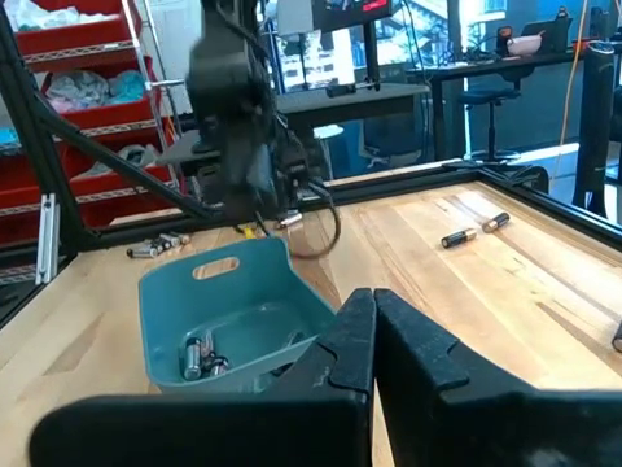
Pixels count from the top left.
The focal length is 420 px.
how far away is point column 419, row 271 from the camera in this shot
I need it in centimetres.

48.6 centimetres

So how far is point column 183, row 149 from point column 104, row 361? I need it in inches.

35.9 inches

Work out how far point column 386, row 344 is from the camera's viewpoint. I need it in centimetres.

8.5 centimetres

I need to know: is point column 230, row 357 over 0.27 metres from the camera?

yep

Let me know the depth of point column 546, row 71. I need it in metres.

3.295 metres

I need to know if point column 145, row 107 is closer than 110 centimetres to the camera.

nope

